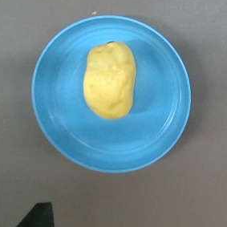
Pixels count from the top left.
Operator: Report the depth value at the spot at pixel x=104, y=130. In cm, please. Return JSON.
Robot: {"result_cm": 41.9}
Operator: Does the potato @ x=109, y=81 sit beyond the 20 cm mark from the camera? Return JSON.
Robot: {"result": true}
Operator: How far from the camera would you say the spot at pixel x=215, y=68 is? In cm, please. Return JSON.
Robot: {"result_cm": 37.6}
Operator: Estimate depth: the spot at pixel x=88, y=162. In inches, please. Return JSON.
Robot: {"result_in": 16.6}
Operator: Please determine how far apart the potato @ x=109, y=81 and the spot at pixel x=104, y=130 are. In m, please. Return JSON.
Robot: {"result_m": 0.085}
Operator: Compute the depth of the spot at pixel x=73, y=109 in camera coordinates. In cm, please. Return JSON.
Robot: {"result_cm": 42.0}
